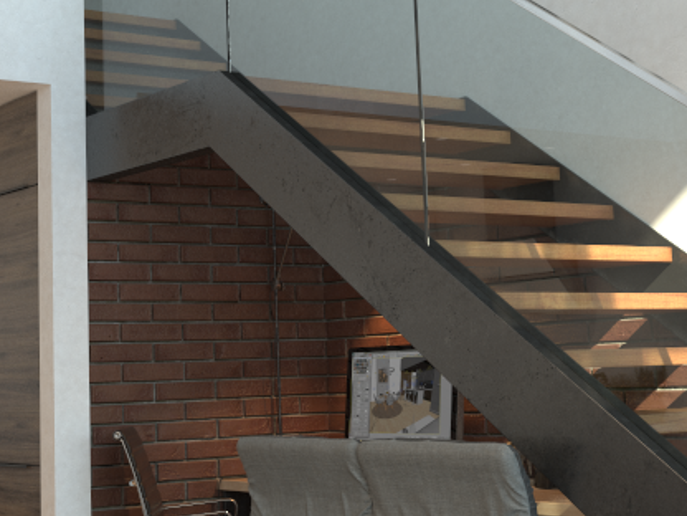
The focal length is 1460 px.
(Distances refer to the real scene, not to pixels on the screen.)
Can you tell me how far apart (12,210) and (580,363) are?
3163 mm

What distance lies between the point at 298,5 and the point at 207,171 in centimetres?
162

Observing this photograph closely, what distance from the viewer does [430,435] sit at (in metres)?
5.85

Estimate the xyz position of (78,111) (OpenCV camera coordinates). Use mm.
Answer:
(-1106, -609, 6046)

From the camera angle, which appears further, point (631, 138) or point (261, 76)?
point (261, 76)

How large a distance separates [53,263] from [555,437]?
271cm

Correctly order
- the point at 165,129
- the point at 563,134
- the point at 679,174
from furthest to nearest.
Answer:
the point at 165,129 > the point at 563,134 > the point at 679,174

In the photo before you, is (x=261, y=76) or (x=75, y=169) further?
(x=75, y=169)

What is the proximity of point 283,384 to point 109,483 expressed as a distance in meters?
0.95

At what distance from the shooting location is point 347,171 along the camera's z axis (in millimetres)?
4687

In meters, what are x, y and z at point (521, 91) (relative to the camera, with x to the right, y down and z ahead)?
(0.49, -0.46, 4.06)

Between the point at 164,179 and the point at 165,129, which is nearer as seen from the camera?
the point at 165,129

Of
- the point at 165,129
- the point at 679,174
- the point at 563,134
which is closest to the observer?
the point at 679,174

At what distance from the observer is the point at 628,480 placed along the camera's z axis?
12.1ft

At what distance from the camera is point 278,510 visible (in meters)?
4.71

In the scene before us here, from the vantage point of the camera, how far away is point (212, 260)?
20.9 ft

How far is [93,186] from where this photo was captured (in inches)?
239

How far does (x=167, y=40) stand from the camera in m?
5.62

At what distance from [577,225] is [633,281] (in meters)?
0.24

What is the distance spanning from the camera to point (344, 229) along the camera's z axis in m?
4.62

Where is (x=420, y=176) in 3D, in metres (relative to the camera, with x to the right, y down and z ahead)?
(0.23, -0.25, 4.40)

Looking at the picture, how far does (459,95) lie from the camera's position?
426cm

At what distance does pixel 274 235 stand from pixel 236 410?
0.78 m
